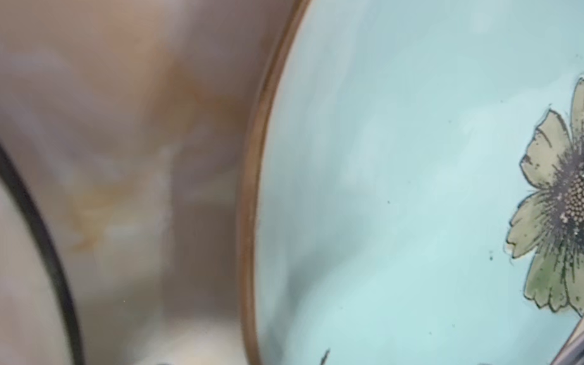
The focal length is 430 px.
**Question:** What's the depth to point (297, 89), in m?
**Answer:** It's about 0.090 m away.

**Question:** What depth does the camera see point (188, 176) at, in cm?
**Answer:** It's 10.5 cm away.

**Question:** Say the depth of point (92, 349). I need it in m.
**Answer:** 0.106 m, roughly.

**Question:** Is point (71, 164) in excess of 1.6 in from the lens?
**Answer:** yes

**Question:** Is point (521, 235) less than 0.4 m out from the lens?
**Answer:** yes

